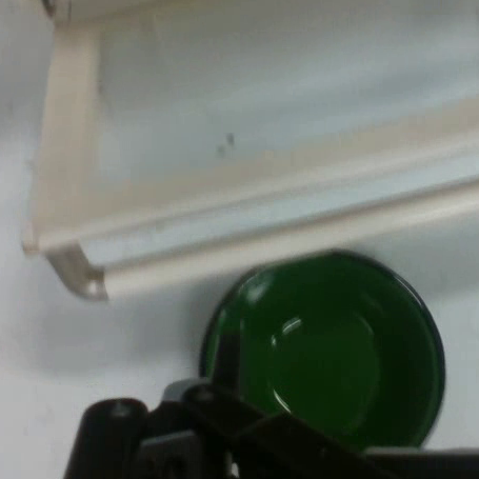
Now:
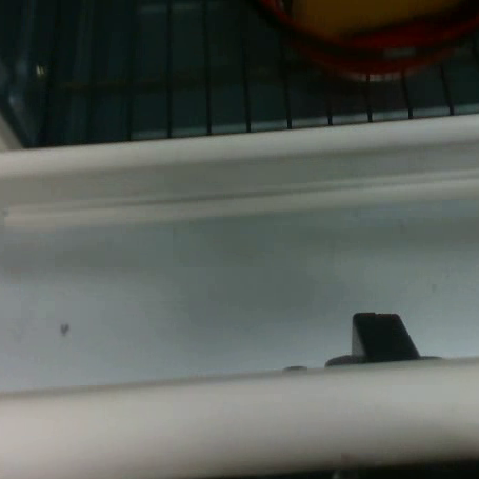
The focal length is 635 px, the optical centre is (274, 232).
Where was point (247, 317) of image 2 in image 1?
[218, 50]
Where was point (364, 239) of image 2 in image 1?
out of view
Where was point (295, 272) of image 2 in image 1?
[247, 12]
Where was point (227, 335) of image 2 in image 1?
[207, 65]
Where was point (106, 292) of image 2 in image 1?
[115, 49]
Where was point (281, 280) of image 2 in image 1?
[238, 20]
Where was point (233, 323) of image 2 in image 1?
[209, 56]
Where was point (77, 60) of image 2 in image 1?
out of view
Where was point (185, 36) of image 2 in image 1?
out of view
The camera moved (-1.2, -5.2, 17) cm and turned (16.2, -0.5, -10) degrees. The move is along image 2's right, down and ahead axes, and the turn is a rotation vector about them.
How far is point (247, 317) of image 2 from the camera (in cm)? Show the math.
In image 1: (218, 50)
Lens distortion: small
With the camera's turn undone = (218, 50) rotated by (-16.2, 0.5, 10) degrees = (242, 227)
Parallax in y = 227 - 317 = -90 px
Pixels from centre = 227 - 232 = -5 px
Depth = (focal length * move down - pixels from centre * move ahead) / parallax = (635 * (-5.2) - (-5) * 17) / (-90) = (-3302 - (-85)) / (-90) = -3217 / (-90) = 35.7 cm
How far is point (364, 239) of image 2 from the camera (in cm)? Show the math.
In image 1: out of view, so can't triangulate
Depth by eye ≈ 38.7 cm
